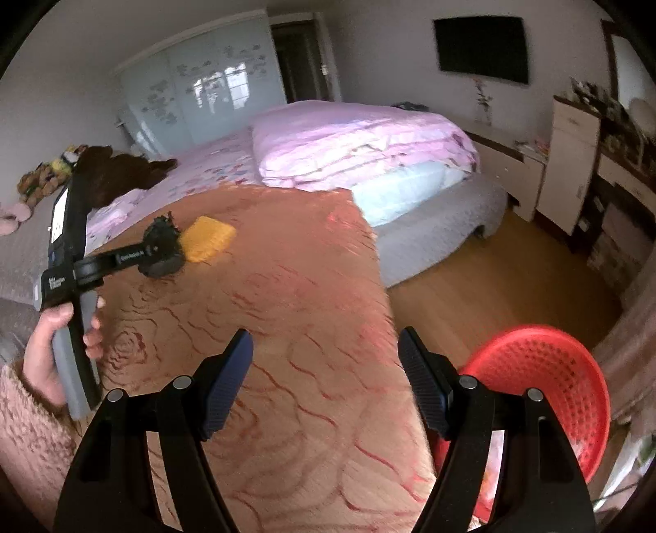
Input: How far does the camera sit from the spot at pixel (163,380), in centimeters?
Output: 16.9 cm
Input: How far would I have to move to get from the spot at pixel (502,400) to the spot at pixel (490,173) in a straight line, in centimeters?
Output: 171.0 cm
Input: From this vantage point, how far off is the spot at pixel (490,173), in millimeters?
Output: 1282 mm
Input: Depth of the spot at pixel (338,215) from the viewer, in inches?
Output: 12.3 in
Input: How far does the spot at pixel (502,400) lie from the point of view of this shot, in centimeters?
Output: 6.2 cm
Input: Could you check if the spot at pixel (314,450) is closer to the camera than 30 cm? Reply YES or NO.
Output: YES
